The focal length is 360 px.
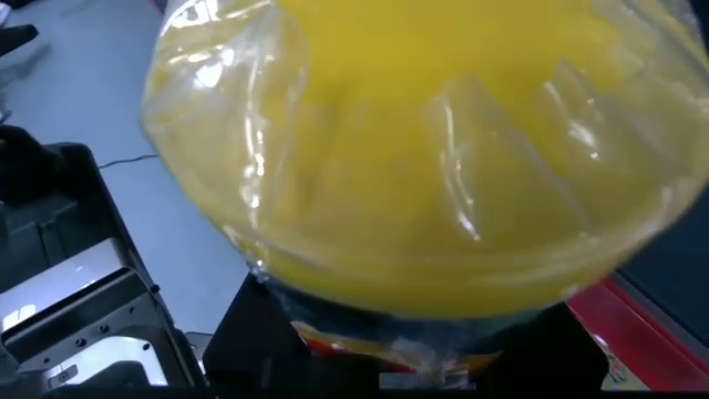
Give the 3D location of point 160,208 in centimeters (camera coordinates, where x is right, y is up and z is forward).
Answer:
(-72.7, -3.8, 139.4)

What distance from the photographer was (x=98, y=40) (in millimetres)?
1959

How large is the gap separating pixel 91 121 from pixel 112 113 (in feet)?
0.35

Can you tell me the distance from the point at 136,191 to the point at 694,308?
1635 millimetres

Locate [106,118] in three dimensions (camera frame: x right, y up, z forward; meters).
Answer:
(-1.119, 0.374, 1.674)

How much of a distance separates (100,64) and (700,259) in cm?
233.1

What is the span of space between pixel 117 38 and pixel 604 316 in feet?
7.84

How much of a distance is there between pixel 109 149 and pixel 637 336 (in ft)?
6.07

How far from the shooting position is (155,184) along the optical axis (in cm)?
145.4

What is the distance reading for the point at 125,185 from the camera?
1.48 metres

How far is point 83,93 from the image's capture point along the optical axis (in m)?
1.78

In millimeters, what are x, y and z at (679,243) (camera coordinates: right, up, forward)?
(201, -27, 219)

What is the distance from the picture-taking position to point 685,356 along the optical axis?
19.9cm

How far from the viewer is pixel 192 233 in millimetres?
1318

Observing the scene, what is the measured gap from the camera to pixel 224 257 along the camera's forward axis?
1255 millimetres

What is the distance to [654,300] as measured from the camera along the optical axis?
0.20 meters

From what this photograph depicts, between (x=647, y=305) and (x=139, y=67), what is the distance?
2131mm

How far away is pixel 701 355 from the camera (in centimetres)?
19.3
